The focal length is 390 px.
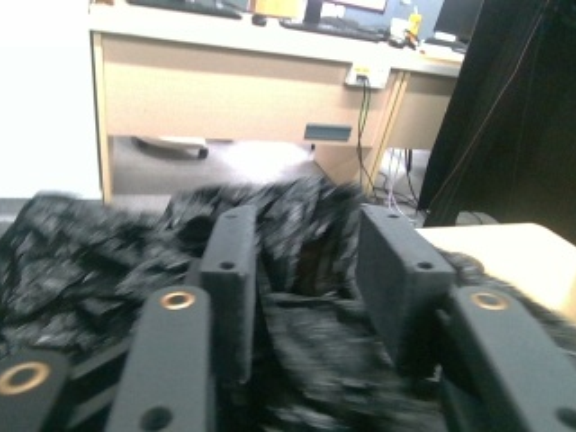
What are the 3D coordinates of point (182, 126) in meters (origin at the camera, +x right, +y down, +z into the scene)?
(-0.395, -0.333, 1.442)

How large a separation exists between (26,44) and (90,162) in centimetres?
41.9

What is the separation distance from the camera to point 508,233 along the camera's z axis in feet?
2.211

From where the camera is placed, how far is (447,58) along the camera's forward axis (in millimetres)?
1621

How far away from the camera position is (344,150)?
6.413ft

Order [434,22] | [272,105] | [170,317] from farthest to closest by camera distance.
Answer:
[434,22], [272,105], [170,317]

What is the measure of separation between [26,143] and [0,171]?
145mm

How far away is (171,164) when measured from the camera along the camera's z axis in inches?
75.86

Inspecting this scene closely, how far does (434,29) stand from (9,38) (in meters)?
2.090

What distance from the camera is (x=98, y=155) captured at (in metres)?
1.379

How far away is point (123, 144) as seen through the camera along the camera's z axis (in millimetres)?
2010

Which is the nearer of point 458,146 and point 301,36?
point 301,36

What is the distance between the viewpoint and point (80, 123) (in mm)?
1293

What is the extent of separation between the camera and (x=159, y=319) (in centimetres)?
6.4

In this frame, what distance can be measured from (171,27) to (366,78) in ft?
2.451

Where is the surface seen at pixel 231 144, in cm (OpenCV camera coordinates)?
(-33.4, -41.6, 227.7)

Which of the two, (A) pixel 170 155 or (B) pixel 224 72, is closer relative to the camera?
(B) pixel 224 72

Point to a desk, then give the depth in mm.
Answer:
(245, 81), 1415 mm
